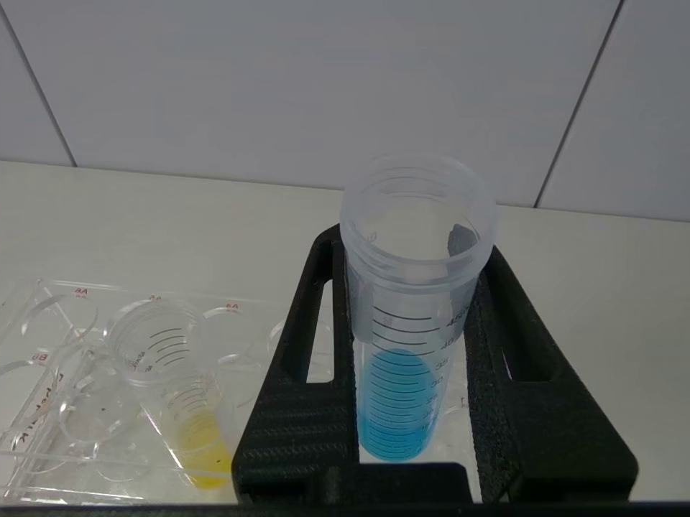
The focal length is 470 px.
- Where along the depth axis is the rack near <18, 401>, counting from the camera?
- 10.6 inches
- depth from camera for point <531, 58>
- 12.0 inches
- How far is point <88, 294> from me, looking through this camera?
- 12.6 inches
